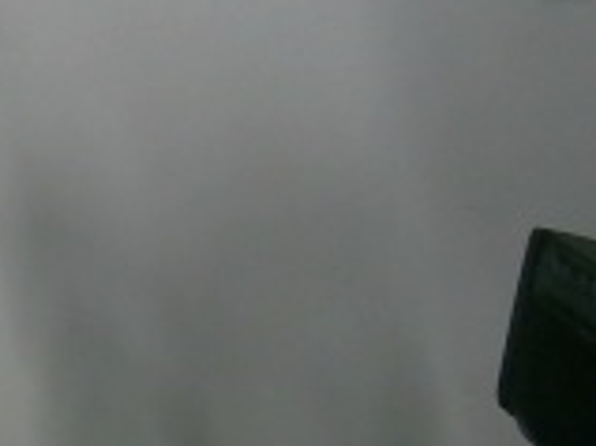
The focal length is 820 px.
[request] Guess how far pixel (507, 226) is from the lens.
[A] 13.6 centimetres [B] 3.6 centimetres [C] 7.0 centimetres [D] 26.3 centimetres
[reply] A
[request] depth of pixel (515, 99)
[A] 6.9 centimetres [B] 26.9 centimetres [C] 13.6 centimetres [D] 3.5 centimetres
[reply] C
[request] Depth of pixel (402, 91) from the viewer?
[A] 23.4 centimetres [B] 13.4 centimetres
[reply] B
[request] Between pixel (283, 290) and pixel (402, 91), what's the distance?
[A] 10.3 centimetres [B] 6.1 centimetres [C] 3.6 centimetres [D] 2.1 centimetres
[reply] C
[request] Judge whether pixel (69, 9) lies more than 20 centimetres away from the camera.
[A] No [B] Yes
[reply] A
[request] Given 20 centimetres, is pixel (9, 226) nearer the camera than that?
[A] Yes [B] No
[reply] A
